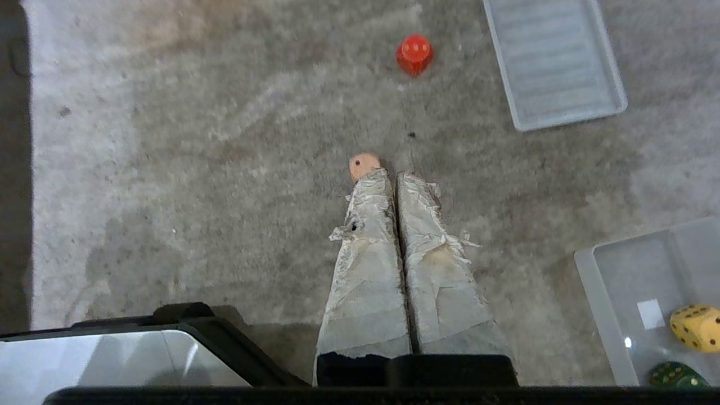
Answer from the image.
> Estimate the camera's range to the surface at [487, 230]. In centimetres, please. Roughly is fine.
60 centimetres
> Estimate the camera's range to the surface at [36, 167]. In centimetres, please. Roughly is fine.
71 centimetres
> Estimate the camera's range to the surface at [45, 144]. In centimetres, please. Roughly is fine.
71 centimetres
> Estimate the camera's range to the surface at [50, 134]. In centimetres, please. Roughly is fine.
71 centimetres
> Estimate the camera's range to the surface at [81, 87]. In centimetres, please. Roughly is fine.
72 centimetres
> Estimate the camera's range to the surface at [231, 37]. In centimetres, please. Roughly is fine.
70 centimetres
